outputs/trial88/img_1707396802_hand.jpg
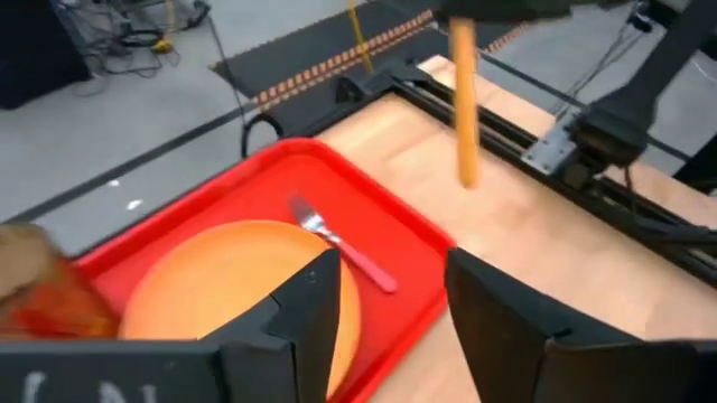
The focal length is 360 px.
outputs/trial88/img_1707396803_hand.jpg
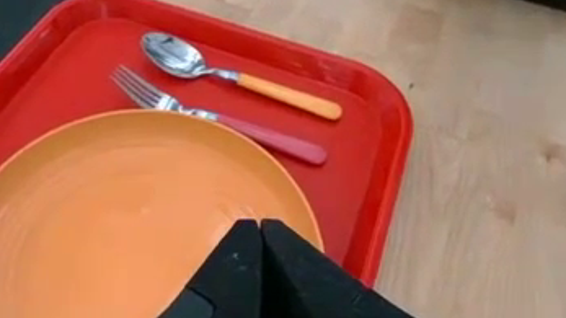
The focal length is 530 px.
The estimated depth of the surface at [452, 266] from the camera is 41.4 cm.
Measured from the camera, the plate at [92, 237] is 36.7 cm away.
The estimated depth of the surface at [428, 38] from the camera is 57.4 cm.
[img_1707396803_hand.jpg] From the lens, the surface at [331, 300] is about 7.3 cm away.
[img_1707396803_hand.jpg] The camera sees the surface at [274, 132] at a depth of 45.5 cm.
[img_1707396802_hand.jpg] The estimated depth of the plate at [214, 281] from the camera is 43.9 cm.
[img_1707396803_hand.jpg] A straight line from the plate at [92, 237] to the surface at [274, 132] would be 17.5 cm long.
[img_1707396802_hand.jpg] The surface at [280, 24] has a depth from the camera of 246.8 cm.
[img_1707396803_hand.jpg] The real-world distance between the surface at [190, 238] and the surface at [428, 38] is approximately 34.4 cm.
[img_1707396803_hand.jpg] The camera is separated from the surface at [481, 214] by 44.7 cm.
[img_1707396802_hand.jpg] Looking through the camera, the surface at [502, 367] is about 7.2 cm away.
